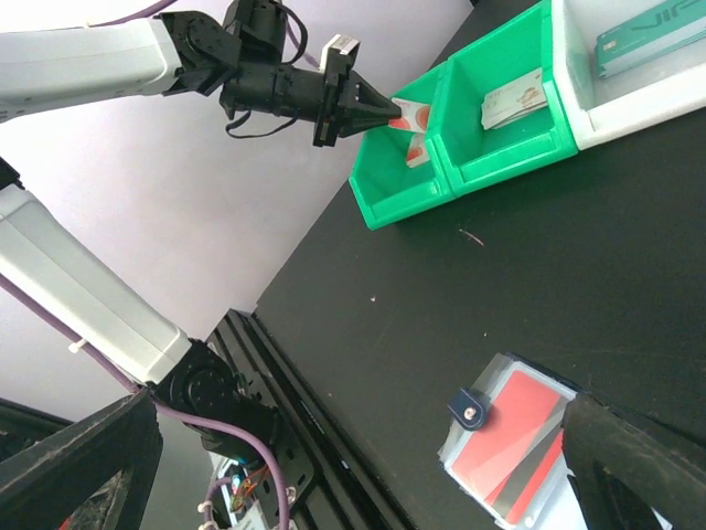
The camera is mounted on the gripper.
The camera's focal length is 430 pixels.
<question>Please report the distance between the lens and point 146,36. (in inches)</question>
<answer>It's 15.6 inches away.</answer>
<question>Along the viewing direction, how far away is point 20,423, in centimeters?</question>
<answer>Point 20,423 sits about 62.6 centimeters away.</answer>
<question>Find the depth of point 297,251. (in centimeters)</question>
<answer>Close to 69.0 centimeters.</answer>
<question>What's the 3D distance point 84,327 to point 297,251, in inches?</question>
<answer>They're about 14.7 inches apart.</answer>
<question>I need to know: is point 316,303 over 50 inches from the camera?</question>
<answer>no</answer>
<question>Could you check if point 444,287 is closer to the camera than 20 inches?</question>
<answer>yes</answer>
